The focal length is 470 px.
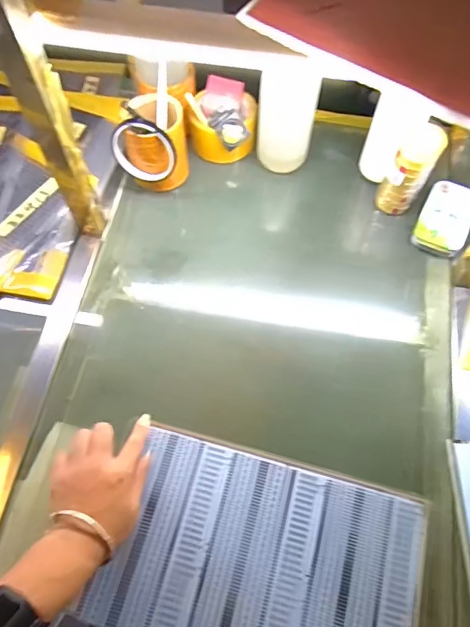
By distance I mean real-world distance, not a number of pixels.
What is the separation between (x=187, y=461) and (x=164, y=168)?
14.89 inches

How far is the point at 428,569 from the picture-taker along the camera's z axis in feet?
1.55

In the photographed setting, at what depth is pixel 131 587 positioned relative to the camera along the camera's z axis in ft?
1.48

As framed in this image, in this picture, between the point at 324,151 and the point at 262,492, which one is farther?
the point at 324,151

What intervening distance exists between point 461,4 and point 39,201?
1.808 feet

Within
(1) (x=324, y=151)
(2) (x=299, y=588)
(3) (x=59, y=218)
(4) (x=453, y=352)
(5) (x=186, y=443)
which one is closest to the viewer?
(2) (x=299, y=588)

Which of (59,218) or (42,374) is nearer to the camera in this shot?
(42,374)

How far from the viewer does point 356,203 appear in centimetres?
71.5

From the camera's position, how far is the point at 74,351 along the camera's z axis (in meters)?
0.57

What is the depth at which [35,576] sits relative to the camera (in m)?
0.36

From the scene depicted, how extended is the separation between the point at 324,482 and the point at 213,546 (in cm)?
13.3

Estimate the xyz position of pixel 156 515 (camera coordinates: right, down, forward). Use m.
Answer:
(-0.082, 0.211, 0.487)

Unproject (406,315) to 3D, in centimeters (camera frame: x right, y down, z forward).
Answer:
(22.0, 0.2, 61.0)

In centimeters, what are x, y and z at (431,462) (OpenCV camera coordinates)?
(21.7, 16.5, 52.3)

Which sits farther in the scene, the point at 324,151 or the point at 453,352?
the point at 324,151

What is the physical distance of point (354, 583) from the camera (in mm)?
467

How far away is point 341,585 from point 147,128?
555mm

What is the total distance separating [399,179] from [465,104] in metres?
0.11

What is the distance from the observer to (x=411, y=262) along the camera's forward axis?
0.65 metres

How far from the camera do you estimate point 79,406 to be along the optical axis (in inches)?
21.81

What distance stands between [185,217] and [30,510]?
44.9cm

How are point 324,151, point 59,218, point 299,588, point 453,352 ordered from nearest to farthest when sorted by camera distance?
point 299,588
point 453,352
point 59,218
point 324,151

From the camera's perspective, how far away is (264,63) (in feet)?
1.91
